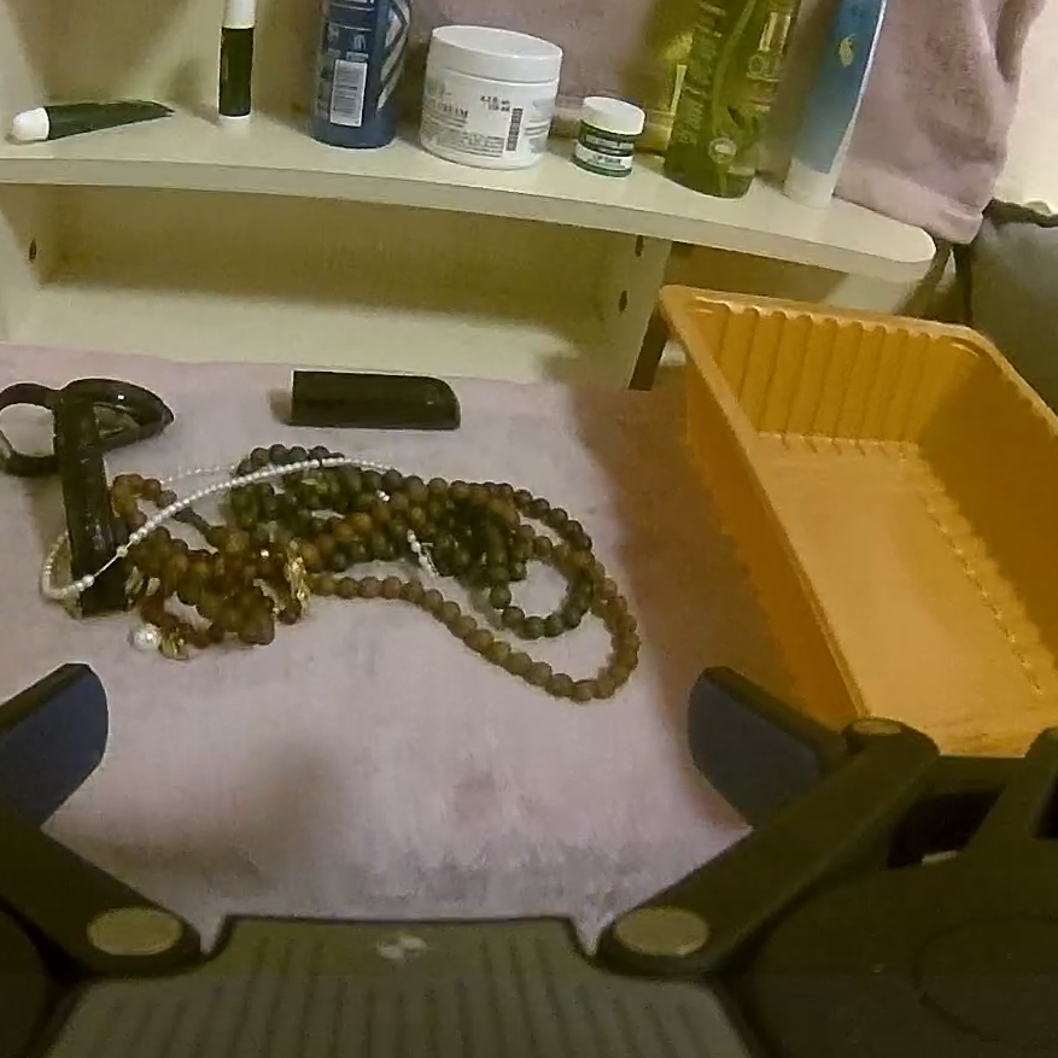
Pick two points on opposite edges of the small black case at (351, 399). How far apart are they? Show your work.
Real size ≈ 7.1 cm
Endpoints: (290, 397), (458, 403)
Size in pixels = √((458 - 290)² + (403 - 397)²) = 168 px
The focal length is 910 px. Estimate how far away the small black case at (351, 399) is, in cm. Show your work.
Distance from the camera = focal length × real size / size in pixels = 910 × 7.1 / 168 = 38.5 cm
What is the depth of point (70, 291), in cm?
46.1
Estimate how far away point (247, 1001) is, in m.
0.05
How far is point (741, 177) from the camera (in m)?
0.41
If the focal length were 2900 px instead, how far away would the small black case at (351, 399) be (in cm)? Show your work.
Distance from the camera = focal length × real size / size in pixels = 2900 × 7.1 / 168 = 122.6 cm
